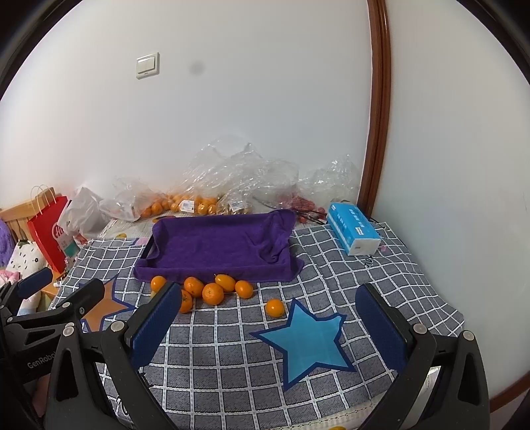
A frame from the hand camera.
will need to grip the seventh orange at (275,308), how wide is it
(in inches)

Roughly 1.4 in.

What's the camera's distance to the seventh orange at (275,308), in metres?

About 0.326 m from the camera.

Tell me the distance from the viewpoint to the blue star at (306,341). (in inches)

Estimated at 11.3 in.

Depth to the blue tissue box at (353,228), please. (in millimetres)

The depth is 455 mm.

